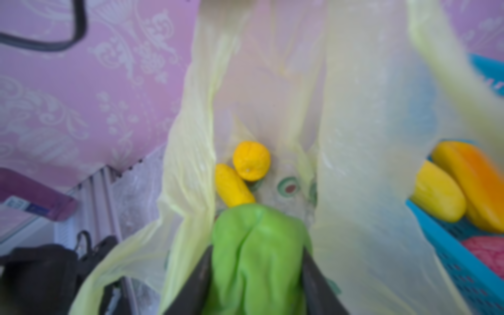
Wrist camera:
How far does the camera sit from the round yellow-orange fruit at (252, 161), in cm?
Approx. 30.6 cm.
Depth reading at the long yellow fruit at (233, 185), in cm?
Approx. 30.6 cm.
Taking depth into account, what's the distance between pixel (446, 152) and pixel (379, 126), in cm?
Approx. 25.4 cm.
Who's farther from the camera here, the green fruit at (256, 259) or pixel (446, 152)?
Pixel (446, 152).
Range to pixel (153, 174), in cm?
Approx. 42.5 cm.
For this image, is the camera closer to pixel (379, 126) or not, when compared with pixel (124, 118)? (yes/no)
Yes.
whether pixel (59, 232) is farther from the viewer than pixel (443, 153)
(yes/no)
Yes.
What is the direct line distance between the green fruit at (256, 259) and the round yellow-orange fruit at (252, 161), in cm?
Approx. 23.8 cm.
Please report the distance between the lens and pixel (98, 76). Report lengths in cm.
Approx. 38.6 cm.
